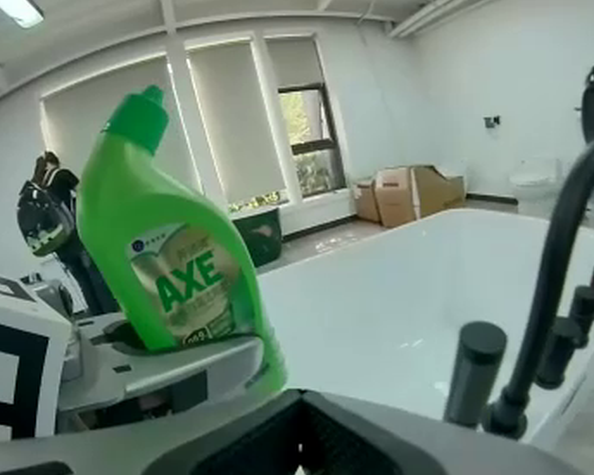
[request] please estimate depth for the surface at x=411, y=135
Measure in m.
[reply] 3.42
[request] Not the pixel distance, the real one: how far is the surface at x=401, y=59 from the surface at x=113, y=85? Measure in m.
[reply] 3.64
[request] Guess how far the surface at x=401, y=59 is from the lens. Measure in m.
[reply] 3.21
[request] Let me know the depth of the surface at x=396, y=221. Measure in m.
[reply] 2.61
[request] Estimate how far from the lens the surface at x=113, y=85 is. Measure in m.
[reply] 2.35
